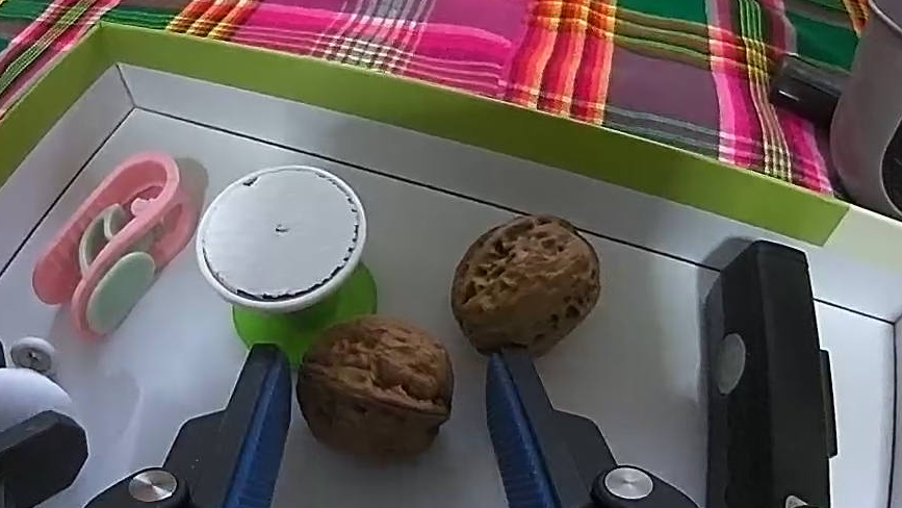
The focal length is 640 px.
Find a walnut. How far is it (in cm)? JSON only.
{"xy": [529, 281], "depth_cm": 11.9}
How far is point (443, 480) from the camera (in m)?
0.121
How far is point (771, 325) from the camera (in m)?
0.106
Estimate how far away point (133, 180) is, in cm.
15.7
